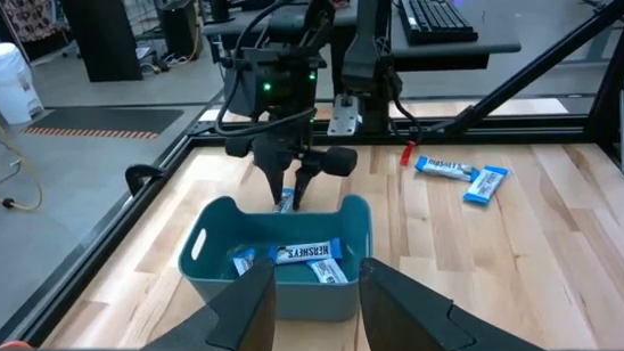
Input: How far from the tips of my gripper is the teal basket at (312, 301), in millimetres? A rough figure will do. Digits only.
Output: 269
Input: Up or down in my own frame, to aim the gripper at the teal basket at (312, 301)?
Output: down
